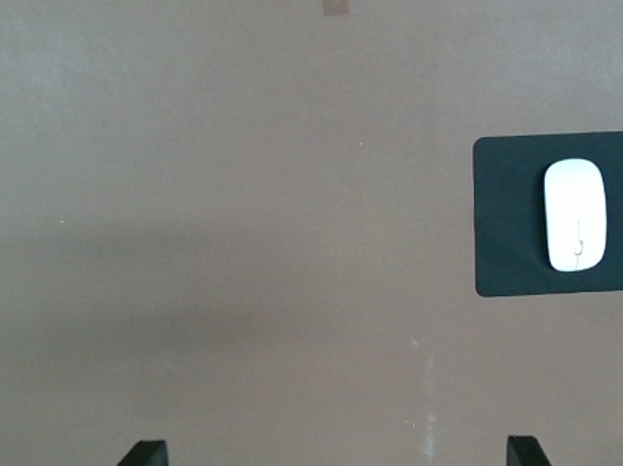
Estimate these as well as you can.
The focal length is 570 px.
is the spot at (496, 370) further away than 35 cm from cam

Yes

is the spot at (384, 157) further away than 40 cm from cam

Yes

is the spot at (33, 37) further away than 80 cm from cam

No

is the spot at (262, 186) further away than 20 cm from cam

Yes

